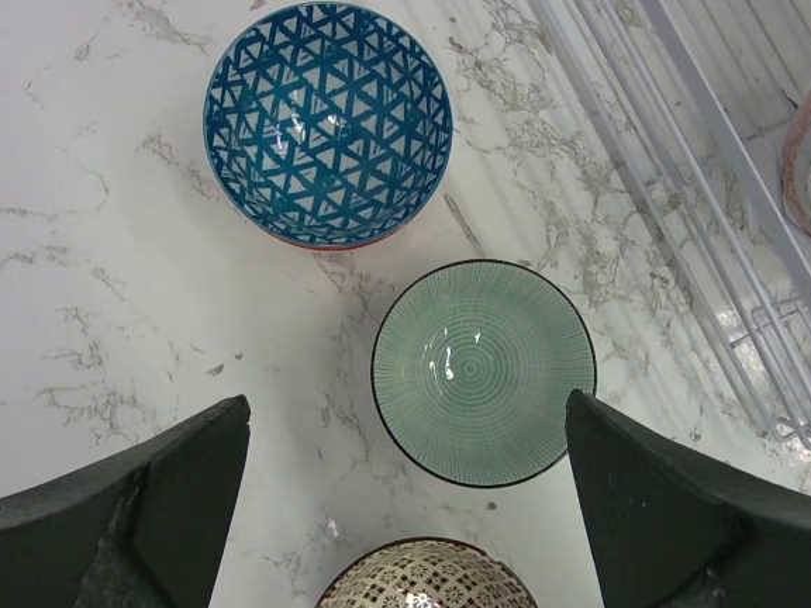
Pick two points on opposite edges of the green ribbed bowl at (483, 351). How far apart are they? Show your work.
Physical size ≈ 11.2 cm
Edge pixels: (432, 473), (530, 270)
Apparent size = √((530 − 432)² + (473 − 270)²) = 225 px
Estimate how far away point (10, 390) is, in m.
0.308
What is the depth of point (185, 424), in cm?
12.2
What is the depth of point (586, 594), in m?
0.318
